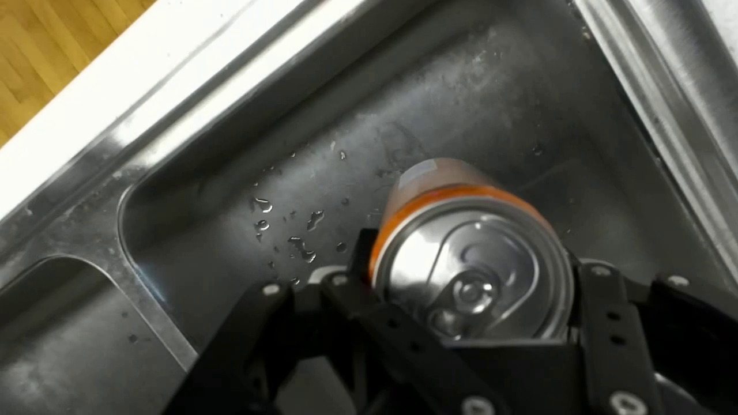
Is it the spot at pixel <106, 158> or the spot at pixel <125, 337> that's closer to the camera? the spot at pixel <106, 158>
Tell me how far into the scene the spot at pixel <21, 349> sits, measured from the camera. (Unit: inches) about 22 in
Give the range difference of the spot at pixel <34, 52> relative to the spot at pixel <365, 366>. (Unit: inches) about 50 in
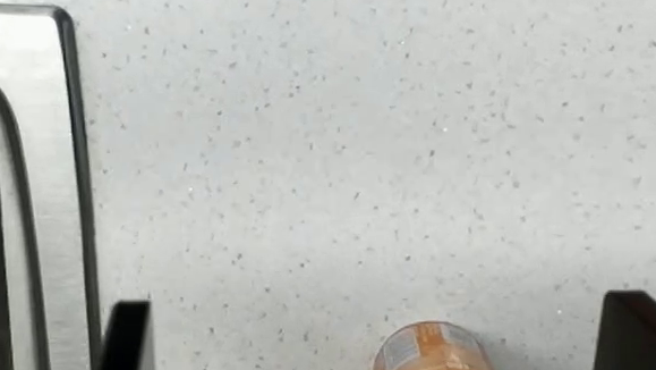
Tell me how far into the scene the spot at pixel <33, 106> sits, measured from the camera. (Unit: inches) about 16 in
